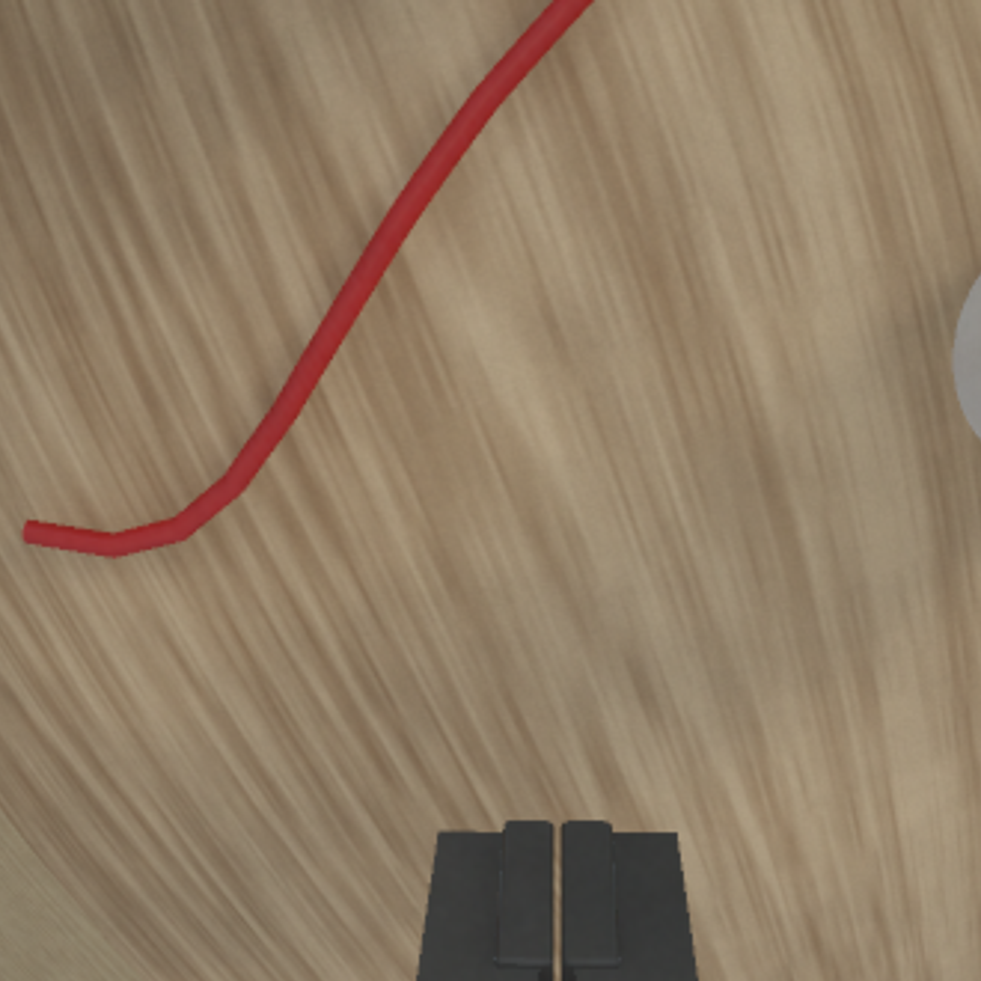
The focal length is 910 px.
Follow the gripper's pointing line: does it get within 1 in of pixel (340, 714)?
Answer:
nope
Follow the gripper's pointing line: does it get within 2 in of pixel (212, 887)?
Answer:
nope
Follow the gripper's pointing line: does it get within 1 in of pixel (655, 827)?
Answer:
nope
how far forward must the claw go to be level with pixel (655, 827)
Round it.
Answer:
6 cm
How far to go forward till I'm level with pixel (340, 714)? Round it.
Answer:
6 cm
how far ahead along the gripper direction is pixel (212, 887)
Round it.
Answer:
6 cm
